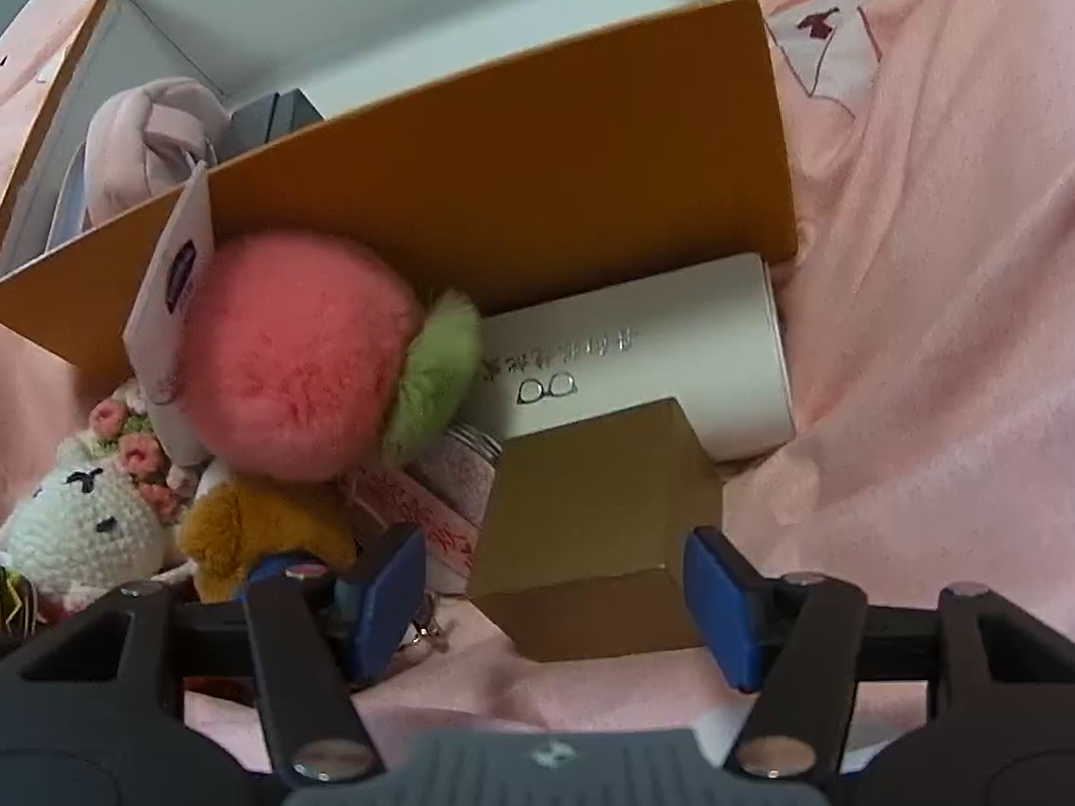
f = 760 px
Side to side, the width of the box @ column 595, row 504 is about 6.7 cm.
